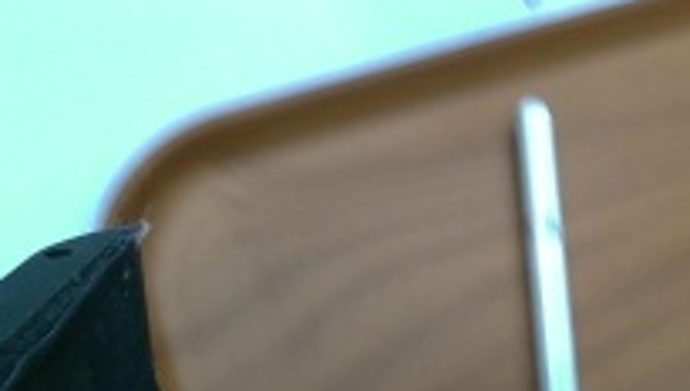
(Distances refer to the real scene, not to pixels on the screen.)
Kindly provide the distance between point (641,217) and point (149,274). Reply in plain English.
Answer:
As the crow flies, point (641,217) to point (149,274) is 10.7 centimetres.
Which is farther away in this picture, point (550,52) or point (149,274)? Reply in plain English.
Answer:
Between point (149,274) and point (550,52), the one that lies farther from the camera is point (550,52).
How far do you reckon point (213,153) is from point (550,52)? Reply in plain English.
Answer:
The distance of point (213,153) from point (550,52) is about 8.3 centimetres.
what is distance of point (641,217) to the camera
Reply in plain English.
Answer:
From where the picture was taken, point (641,217) is about 16.1 centimetres away.
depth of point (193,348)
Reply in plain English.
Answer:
The camera depth at point (193,348) is 14.5 centimetres.
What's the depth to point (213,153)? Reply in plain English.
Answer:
Point (213,153) appears at a camera distance of 16.0 centimetres.
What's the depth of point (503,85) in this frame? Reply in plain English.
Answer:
Seen from the camera, point (503,85) lies at a depth of 17.4 centimetres.
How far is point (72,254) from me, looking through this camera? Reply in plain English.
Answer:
From the viewpoint of this photo, point (72,254) is 9.0 centimetres away.
